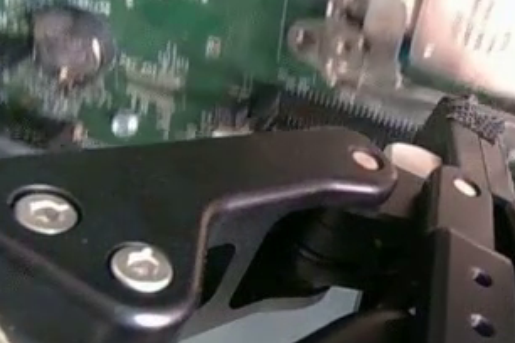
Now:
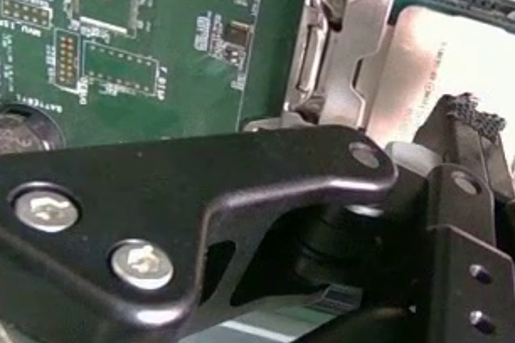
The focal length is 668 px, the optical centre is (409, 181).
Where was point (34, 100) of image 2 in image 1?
out of view
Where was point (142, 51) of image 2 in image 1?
out of view
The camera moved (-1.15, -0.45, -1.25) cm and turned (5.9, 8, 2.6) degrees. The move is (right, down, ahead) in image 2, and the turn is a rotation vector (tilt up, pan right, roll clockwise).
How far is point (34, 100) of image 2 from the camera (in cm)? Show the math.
Same point in image 1: out of view, so can't triangulate
Depth by eye ≈ 18.5 cm
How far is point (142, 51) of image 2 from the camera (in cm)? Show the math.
Same point in image 1: out of view, so can't triangulate
Depth by eye ≈ 17.6 cm
